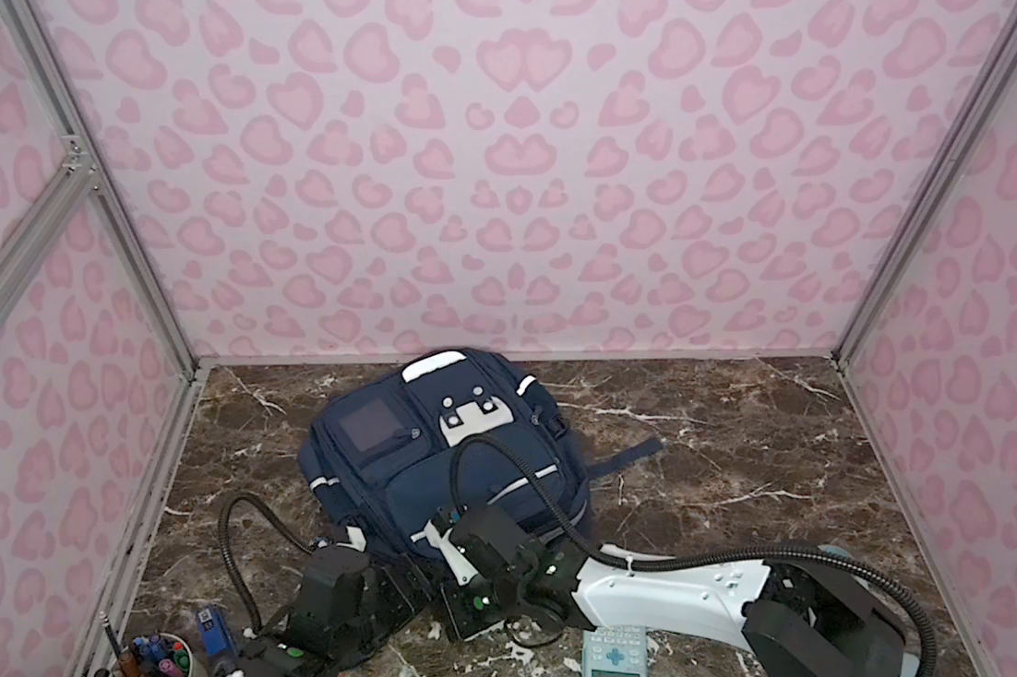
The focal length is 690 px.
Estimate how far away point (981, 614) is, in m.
0.956
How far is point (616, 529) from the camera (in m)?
1.012
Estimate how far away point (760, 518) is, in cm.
102.3
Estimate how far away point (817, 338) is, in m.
1.250
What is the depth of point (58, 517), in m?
0.925
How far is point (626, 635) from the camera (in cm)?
88.9
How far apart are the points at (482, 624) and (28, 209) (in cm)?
75.4
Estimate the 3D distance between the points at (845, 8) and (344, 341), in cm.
88.0
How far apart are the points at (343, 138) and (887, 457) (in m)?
0.997
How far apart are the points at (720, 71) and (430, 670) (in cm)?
86.0
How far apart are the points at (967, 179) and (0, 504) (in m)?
1.330
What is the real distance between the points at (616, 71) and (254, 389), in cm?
75.9
